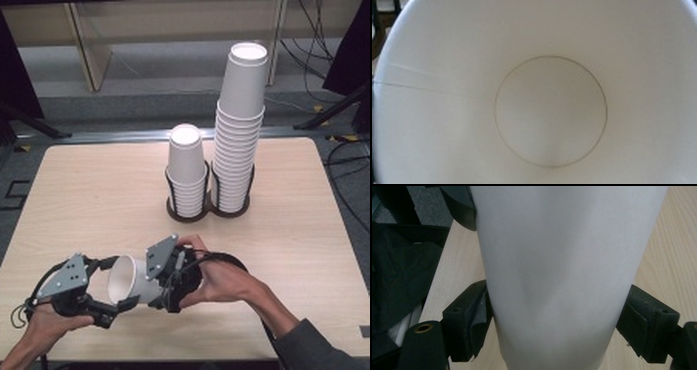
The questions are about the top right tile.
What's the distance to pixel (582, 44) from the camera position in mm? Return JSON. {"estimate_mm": 97}
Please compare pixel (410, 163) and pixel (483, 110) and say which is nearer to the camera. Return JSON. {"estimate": "pixel (410, 163)"}
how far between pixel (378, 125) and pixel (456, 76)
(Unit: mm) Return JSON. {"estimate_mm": 26}
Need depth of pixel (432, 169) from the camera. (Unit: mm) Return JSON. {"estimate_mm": 87}
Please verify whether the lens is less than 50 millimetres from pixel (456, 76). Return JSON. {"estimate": false}
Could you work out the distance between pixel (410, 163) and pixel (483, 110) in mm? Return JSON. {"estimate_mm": 34}
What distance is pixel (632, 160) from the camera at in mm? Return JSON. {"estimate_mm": 91}
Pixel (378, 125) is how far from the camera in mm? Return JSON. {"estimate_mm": 77}
